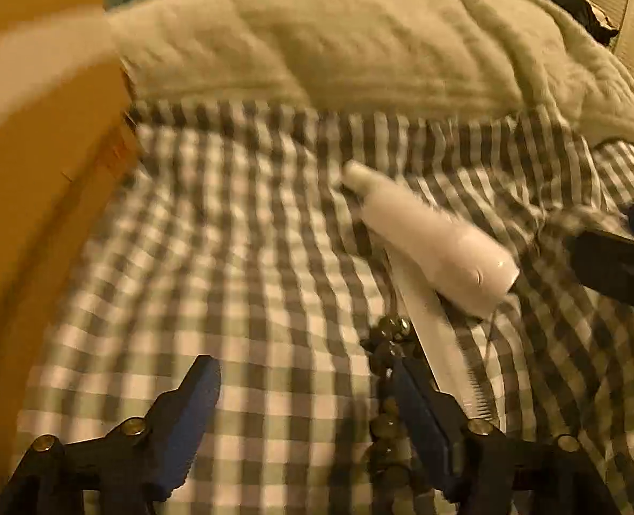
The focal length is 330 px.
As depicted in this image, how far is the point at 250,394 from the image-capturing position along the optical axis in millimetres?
114

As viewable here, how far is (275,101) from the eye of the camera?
8.49 inches

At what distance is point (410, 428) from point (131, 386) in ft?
0.317

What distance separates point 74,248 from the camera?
5.00 inches

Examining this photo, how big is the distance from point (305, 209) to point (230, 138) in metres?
0.074

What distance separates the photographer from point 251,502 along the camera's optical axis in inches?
3.63

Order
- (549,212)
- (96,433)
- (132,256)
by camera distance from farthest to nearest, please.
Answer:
1. (549,212)
2. (132,256)
3. (96,433)

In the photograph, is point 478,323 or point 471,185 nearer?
point 478,323

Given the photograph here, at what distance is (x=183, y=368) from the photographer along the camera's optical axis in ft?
0.355

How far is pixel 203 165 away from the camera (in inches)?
8.01

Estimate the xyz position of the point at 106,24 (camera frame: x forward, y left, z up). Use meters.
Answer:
(0.118, 0.112, 0.130)

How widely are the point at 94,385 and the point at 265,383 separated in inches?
2.62

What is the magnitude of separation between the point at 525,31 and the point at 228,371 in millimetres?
338

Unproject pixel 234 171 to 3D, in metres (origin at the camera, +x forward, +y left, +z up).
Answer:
(0.211, 0.055, 0.058)

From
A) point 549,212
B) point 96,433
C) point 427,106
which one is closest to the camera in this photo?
point 96,433

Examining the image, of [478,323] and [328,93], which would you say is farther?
[328,93]

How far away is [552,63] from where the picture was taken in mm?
201

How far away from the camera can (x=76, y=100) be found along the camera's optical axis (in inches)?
4.29

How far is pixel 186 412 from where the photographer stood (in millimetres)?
79

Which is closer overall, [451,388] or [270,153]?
[451,388]

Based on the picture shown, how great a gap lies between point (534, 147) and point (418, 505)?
25.6 centimetres

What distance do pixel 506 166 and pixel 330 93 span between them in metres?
0.151

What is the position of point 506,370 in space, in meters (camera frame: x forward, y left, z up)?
(0.133, -0.091, -0.053)
